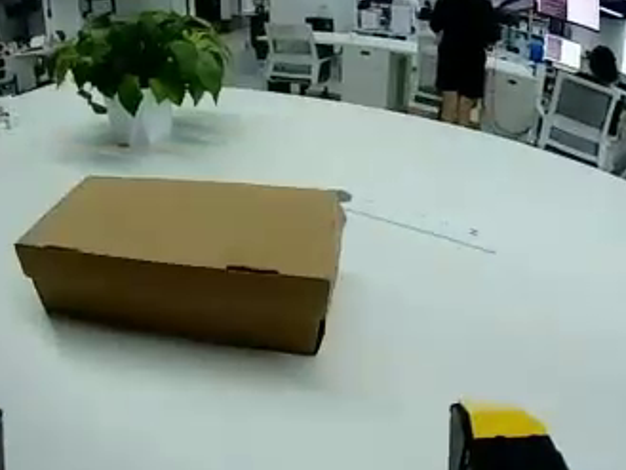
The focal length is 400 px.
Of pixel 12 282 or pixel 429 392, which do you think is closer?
pixel 429 392

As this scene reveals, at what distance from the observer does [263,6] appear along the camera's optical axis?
17.271 feet

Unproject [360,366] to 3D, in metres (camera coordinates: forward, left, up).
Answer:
(0.342, -0.045, -0.115)

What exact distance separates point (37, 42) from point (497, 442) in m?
6.93

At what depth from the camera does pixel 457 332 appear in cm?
38.4

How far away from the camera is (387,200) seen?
61.6 centimetres

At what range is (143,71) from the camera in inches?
25.80

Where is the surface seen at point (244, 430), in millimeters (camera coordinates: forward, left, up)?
(277, 46, -149)

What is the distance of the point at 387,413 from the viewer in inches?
11.81

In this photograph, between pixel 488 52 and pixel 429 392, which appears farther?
pixel 488 52

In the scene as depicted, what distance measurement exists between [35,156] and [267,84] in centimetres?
317.8

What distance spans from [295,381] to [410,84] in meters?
3.31

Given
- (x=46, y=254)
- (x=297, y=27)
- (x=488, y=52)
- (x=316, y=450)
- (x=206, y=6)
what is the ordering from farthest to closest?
(x=206, y=6) → (x=297, y=27) → (x=488, y=52) → (x=46, y=254) → (x=316, y=450)

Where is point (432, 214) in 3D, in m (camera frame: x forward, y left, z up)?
(0.589, -0.183, 0.031)

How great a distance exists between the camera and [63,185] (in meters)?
0.60

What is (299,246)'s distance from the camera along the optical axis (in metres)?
0.33

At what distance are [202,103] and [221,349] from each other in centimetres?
91.8

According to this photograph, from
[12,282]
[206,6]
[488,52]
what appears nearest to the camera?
[12,282]

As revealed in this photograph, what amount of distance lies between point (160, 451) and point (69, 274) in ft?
0.61

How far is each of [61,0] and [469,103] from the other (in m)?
6.26

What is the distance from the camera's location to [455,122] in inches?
105.52

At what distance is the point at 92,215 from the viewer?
35.1 centimetres
